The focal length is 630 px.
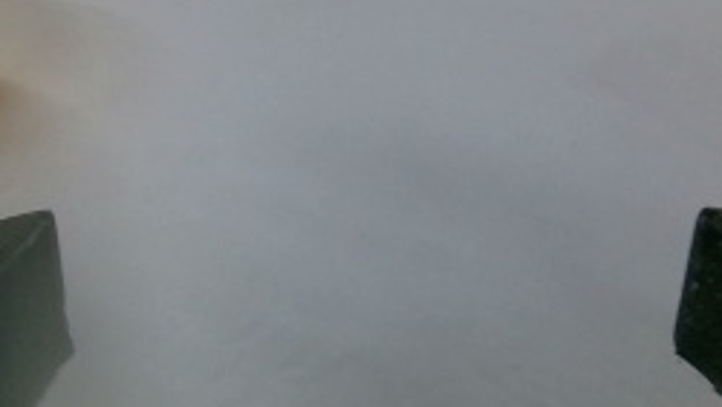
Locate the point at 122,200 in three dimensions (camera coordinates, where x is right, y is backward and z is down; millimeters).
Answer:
(-72, -184, -1)

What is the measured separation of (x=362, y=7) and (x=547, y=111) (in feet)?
0.270

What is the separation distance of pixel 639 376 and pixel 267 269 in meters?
0.094

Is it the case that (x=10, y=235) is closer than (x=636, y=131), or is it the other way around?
(x=10, y=235)

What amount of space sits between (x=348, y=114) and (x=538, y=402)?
0.104m

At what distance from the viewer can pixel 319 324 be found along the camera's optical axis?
15.9cm

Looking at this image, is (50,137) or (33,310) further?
(50,137)

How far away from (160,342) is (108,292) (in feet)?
0.072

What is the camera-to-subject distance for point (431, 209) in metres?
0.181

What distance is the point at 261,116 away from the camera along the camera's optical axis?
205 mm

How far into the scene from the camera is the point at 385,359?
15.4cm

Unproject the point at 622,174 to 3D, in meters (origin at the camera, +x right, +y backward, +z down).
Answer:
(0.075, -0.188, -0.008)

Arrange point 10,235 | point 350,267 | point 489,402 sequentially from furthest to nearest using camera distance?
1. point 350,267
2. point 489,402
3. point 10,235

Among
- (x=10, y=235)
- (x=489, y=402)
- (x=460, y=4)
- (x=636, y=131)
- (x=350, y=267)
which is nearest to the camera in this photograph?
(x=10, y=235)

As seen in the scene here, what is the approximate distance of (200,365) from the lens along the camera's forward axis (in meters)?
0.153

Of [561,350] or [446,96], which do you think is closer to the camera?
[561,350]

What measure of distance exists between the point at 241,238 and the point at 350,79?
72 mm

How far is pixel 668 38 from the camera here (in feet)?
0.739

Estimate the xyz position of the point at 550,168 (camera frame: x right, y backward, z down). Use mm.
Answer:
(55, -190, -10)

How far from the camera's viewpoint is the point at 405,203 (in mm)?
182

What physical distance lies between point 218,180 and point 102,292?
0.047 m

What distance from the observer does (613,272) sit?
0.169m

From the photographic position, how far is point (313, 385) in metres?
0.150
